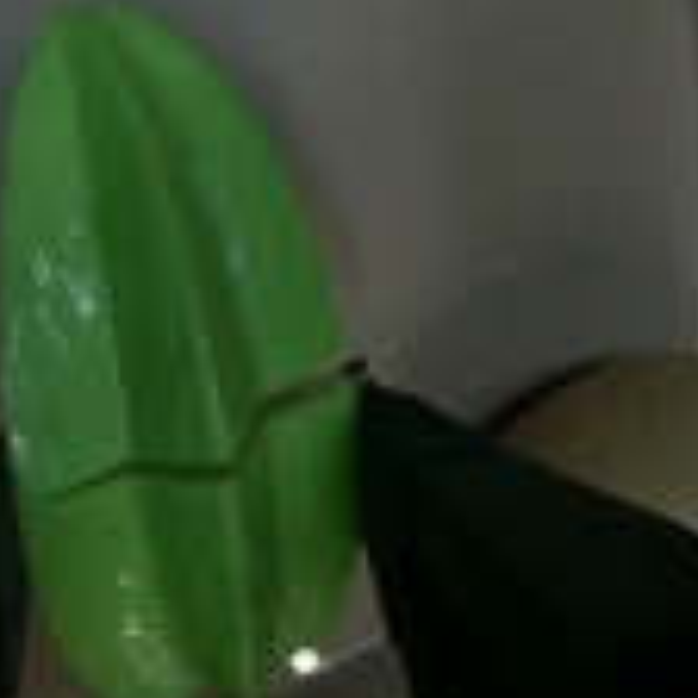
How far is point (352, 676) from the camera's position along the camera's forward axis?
191mm

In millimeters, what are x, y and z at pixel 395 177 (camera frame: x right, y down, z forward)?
(7, -22, 167)

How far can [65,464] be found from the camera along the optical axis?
0.381 ft

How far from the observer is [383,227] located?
0.551 ft

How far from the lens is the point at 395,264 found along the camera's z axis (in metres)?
0.17

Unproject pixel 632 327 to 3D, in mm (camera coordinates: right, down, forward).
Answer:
(51, -3, 190)

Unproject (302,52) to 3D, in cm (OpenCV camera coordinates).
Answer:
(-0.8, -3.5, 15.6)

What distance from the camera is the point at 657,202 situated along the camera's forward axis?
0.611 feet

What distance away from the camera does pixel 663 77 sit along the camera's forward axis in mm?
179

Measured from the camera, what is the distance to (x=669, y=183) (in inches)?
7.28

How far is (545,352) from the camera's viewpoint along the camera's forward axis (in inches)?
7.28

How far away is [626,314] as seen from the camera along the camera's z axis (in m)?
0.19
